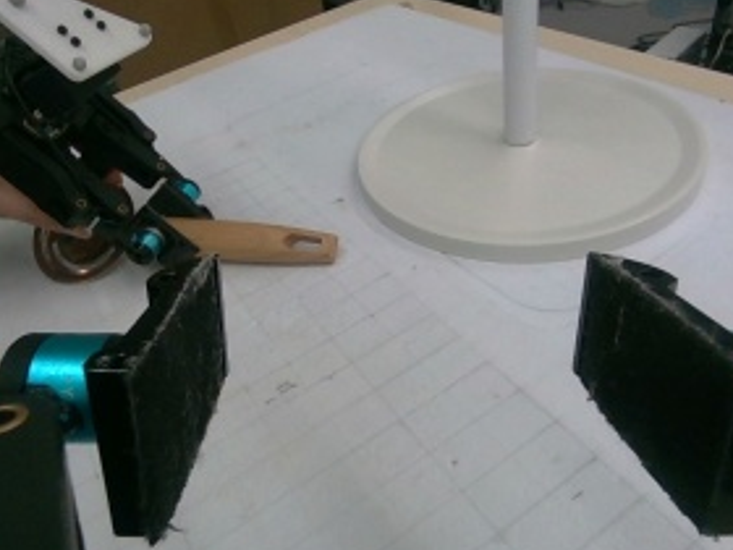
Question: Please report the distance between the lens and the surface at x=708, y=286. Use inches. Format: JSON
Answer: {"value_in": 10.4}

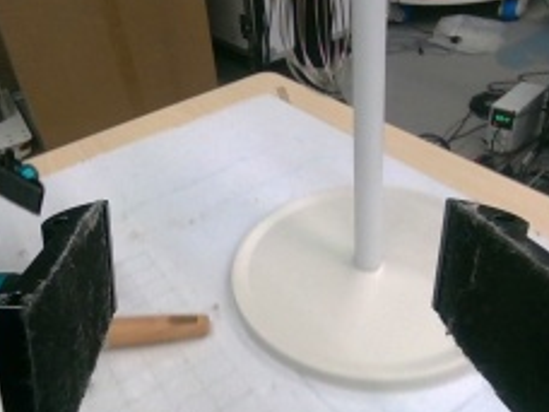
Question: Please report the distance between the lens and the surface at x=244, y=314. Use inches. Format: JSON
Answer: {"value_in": 14.7}

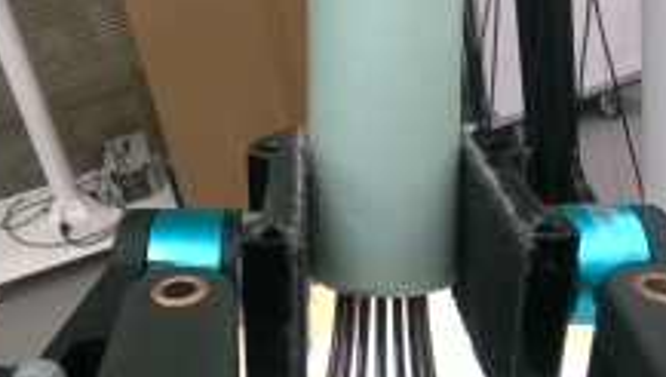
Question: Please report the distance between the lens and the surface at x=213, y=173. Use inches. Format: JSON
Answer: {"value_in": 75.4}

